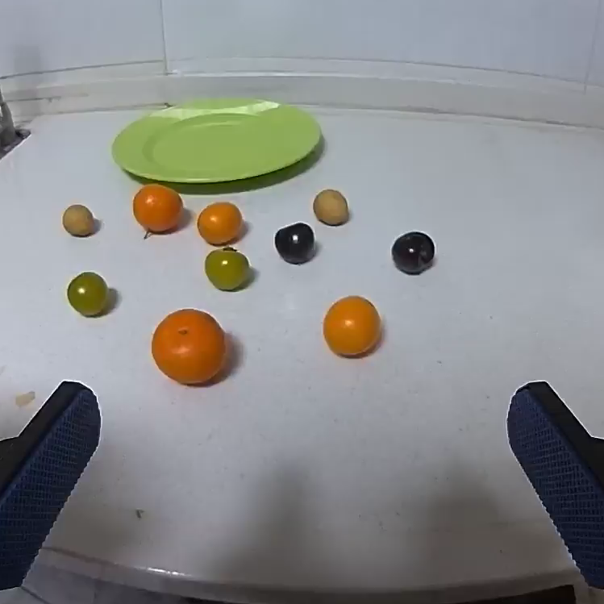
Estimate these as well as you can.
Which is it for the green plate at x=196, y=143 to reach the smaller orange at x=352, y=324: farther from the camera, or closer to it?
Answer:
closer
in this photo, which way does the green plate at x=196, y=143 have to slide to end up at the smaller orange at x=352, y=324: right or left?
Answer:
right
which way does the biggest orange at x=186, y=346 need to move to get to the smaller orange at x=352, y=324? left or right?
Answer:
right
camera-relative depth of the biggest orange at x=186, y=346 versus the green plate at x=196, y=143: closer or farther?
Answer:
closer
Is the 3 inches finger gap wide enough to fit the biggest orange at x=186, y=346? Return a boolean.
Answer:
True
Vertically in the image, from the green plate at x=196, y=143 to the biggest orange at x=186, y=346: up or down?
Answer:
down
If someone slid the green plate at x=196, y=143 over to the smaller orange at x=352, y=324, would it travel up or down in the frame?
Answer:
down
